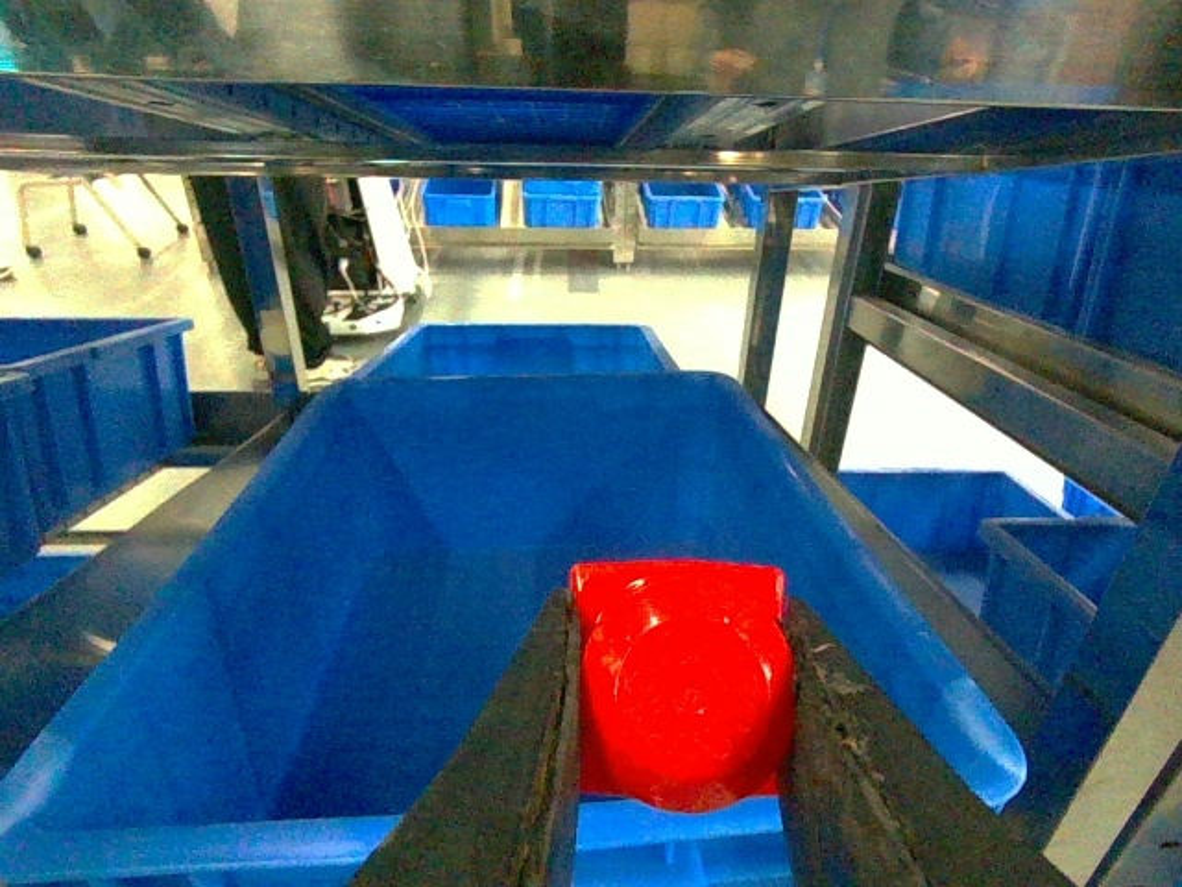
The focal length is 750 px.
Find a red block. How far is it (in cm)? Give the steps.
Pixel: (682, 690)
Edge pixels: (678, 560), (694, 811)
Apparent size = sqrt((694 - 678)**2 + (811 - 560)**2) = 252 px
True size ~ 2.9 cm
Depth = focal length * true size / apparent size = 750 * 2.9 / 252 = 8.6 cm
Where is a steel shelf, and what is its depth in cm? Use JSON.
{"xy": [850, 329], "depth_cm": 99.7}
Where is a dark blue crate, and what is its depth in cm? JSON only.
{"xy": [372, 557], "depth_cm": 62.2}
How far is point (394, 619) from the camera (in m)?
0.57
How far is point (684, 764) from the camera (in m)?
0.08
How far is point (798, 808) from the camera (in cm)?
8.4
